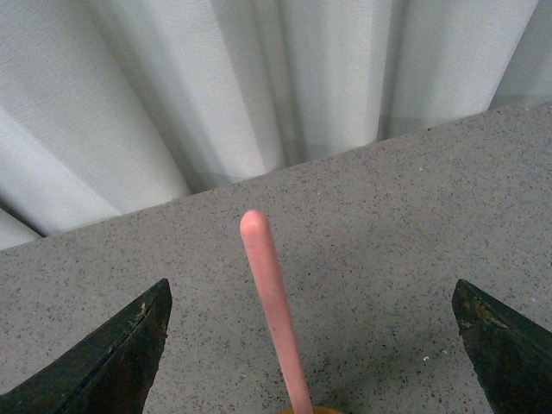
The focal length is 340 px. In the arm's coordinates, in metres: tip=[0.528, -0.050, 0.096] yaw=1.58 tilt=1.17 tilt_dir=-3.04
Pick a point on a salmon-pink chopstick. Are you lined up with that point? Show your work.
Salmon-pink chopstick: at (274, 311)
Where the gripper would land, going straight down: (338, 392)
Offset right in the picture ~ -0.009 m
Offset up in the picture ~ -0.006 m (as if seen from straight overhead; perspective puts the point's pixel above the landing spot)
Picture right, in the arm's axes = (cos(yaw), sin(yaw)) = (cos(1.58), sin(1.58)) = (-0.009, 1.000)
Picture up, in the arm's axes = (-sin(yaw), cos(yaw)) = (-1.000, -0.009)
Move = offset right * picture right + offset up * picture up = -0.009 * (-0.009, 1.000) + (-0.006) * (-1.000, -0.009) = (0.006, -0.009) m
New position = tip + move = (0.528, -0.050) + (0.006, -0.009) = (0.534, -0.059) m
Length of the move = sqrt(0.006**2 + (-0.009)**2) = 0.011 m
Lined up (within 0.02 m)? 0.011 < 0.02, so yes
